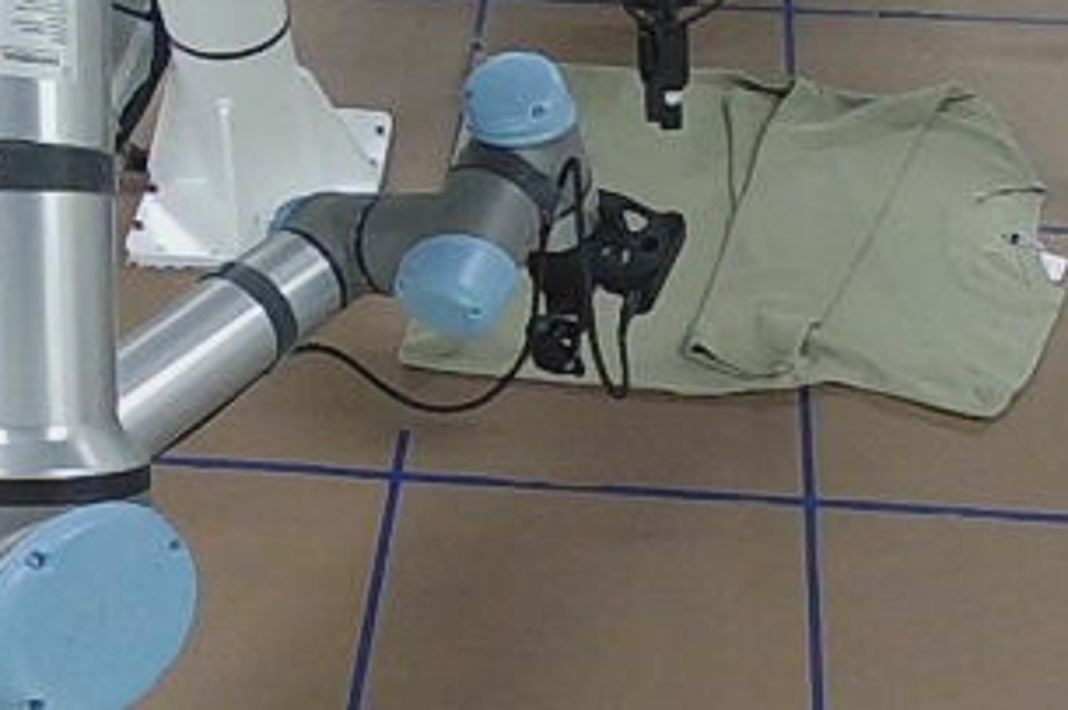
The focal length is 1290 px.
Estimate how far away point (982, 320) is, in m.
1.370
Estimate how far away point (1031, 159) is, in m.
1.523
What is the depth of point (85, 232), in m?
0.625
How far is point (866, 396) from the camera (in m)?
1.309
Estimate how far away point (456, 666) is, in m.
1.132
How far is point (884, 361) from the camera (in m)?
1.319
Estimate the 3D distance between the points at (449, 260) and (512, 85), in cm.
13.4
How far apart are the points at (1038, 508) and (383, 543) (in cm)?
62.2
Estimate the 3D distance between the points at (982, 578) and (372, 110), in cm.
89.6
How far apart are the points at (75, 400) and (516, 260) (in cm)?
35.6
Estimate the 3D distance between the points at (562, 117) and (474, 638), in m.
0.467
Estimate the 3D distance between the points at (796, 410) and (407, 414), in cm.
39.1
